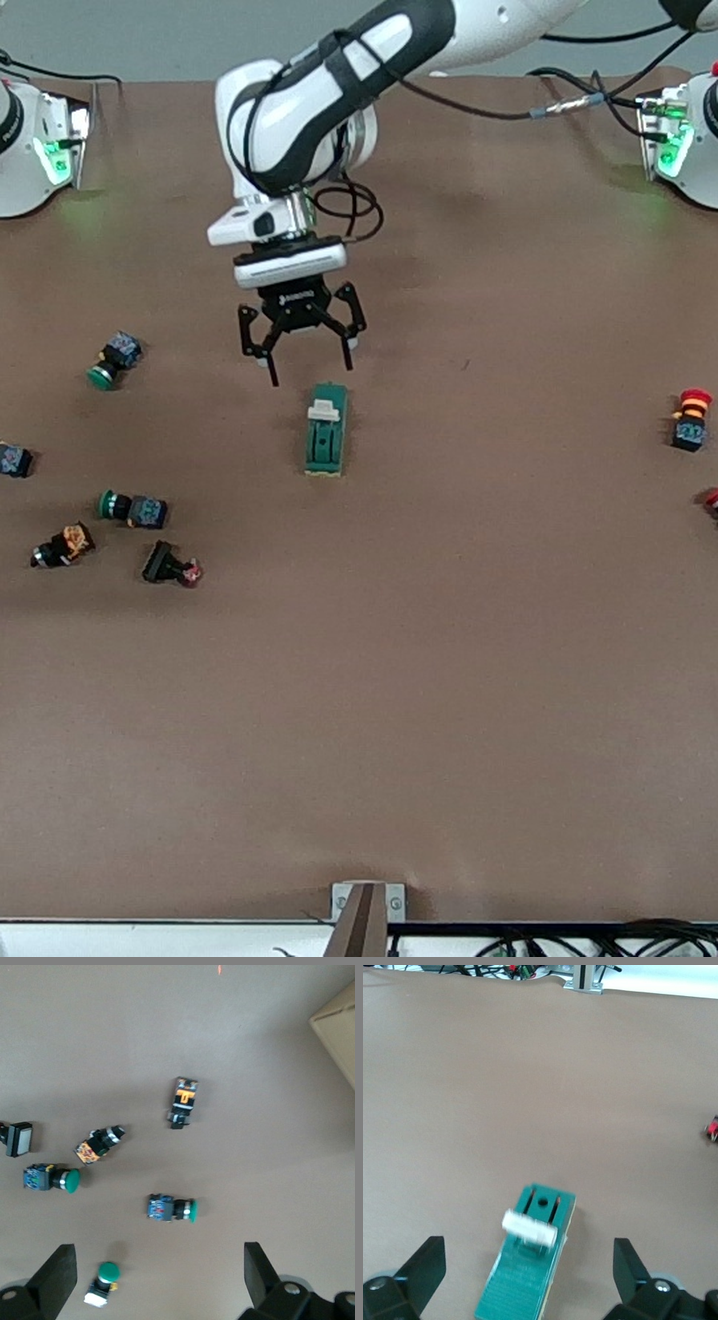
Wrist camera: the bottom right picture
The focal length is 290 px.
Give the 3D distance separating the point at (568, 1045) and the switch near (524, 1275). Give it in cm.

~36.5cm

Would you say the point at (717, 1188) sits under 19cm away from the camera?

nope

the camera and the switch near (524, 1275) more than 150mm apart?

yep

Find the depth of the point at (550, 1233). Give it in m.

~0.188m

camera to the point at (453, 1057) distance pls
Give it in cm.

~45.4cm

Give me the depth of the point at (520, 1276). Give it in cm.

~21.1cm

